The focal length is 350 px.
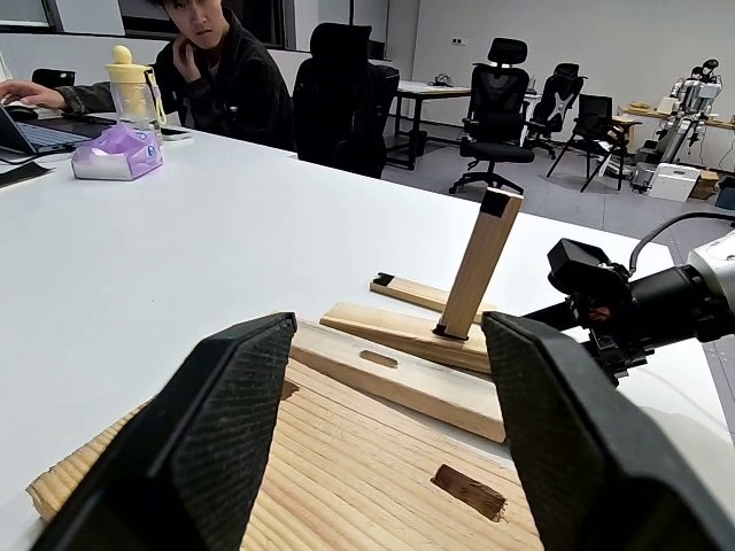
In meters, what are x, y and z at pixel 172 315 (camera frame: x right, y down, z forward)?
(-0.188, 0.016, 0.319)

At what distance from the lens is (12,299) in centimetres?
31.4

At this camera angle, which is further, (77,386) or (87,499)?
(77,386)

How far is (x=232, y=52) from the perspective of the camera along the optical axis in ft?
3.311

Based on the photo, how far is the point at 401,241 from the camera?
1.609 feet

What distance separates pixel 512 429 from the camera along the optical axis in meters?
0.081

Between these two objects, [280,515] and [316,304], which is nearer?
[280,515]

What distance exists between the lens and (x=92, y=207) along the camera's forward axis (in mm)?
489

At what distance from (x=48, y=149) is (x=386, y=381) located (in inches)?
33.18

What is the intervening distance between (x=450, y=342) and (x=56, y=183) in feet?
2.179

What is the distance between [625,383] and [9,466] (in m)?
0.438

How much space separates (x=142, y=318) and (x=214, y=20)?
103.1 cm

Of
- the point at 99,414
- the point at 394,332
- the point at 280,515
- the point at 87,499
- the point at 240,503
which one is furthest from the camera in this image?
the point at 394,332

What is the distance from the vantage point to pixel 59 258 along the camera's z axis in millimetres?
373

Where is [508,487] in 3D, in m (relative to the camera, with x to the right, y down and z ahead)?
(0.071, 0.103, 0.190)

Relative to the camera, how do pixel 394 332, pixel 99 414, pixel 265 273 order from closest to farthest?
pixel 99 414 → pixel 394 332 → pixel 265 273

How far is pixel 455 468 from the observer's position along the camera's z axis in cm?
19.7

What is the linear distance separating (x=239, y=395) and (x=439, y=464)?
0.163 metres

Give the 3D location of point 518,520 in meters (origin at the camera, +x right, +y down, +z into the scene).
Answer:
(0.071, 0.112, 0.176)

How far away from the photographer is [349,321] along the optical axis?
31.0 centimetres

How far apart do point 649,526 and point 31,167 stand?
2.871 feet

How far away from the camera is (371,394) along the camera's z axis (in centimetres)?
26.5

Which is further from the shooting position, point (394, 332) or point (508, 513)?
point (394, 332)
